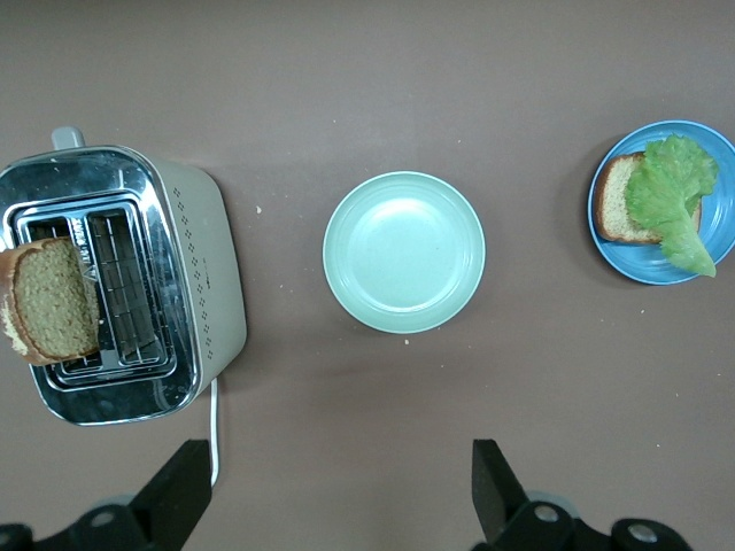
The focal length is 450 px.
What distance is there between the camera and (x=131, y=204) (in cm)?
37.9

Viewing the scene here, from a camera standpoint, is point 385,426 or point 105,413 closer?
point 105,413

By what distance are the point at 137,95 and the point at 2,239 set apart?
0.250 metres

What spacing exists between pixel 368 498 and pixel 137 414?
1.131ft

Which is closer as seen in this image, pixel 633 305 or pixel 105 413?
pixel 105 413

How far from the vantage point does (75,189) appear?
374mm

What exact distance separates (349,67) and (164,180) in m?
0.272

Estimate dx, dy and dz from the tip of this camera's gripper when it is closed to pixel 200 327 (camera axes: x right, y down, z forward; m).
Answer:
(-0.150, -0.018, 0.251)

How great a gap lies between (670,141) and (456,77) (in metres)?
0.258

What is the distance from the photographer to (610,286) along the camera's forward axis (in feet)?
1.882

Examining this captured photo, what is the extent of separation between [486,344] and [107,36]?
0.605m

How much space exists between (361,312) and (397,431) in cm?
17.4

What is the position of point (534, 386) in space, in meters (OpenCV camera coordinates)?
(0.218, 0.142, 0.592)

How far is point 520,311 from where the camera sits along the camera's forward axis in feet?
1.896

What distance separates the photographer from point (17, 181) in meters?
0.374

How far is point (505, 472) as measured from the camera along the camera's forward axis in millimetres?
126

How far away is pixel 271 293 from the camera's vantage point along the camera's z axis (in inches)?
22.60

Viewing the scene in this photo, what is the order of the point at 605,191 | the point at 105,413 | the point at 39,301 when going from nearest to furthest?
the point at 39,301, the point at 105,413, the point at 605,191

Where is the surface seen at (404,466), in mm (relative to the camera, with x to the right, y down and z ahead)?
(46, 255, 607)

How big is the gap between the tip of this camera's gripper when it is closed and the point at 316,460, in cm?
48.2

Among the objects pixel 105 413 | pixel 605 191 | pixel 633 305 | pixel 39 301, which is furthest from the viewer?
pixel 633 305

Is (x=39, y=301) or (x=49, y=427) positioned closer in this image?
(x=39, y=301)

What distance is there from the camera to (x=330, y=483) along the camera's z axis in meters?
0.610

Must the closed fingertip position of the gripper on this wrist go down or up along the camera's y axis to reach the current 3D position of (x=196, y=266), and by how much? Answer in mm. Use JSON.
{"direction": "up", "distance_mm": 75}

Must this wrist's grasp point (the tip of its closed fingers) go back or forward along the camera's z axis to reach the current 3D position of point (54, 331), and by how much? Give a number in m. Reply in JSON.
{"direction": "forward", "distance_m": 0.208}

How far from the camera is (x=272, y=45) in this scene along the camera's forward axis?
53.3 centimetres

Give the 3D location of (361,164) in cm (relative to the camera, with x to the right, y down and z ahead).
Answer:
(-1.3, -14.4, 55.3)
